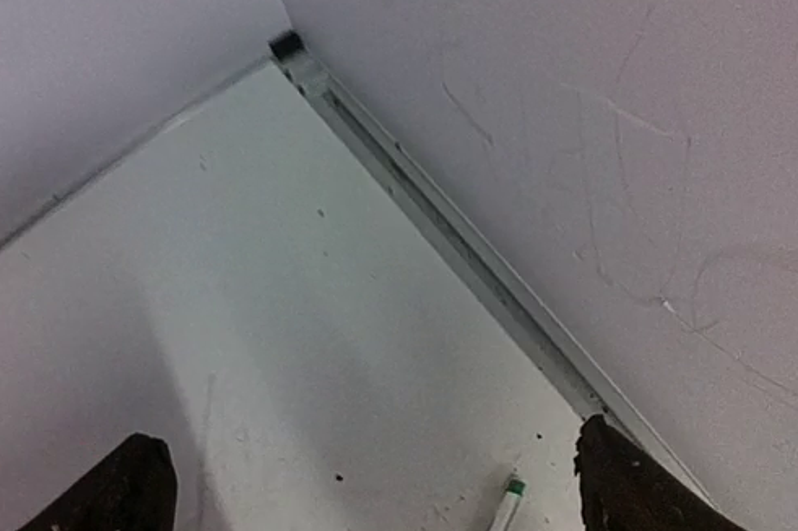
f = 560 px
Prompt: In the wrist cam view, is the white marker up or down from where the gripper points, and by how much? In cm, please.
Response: Jog 19.4 centimetres down.

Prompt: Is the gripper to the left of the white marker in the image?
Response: yes

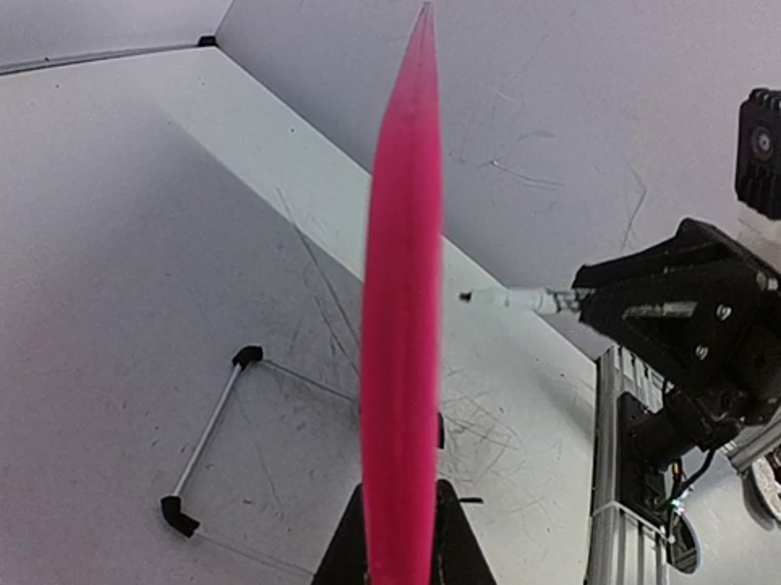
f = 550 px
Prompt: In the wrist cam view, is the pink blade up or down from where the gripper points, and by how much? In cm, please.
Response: Jog 3.9 centimetres up.

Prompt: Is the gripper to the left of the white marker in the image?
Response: yes

